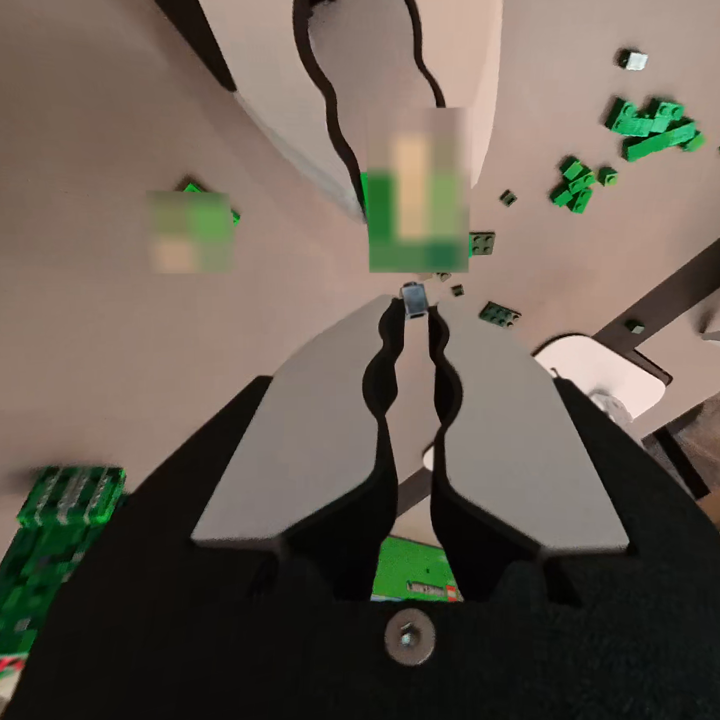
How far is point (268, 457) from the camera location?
0.080 metres

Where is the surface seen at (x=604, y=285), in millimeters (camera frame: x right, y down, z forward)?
(195, -60, 314)

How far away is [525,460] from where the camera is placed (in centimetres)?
7.3

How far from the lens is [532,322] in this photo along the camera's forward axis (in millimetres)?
340

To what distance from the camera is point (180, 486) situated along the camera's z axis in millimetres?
76

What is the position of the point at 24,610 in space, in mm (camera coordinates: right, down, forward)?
(-251, 190, 383)

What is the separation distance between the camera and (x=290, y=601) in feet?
0.187

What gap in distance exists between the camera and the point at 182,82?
8.85 inches

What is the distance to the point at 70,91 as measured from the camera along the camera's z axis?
229 mm

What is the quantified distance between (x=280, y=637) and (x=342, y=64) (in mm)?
246

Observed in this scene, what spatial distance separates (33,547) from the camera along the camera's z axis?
1.367ft

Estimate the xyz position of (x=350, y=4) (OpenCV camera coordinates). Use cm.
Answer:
(-0.3, -17.0, 19.9)

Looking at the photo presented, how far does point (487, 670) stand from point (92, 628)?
48 millimetres

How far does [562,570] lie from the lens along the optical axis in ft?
0.193
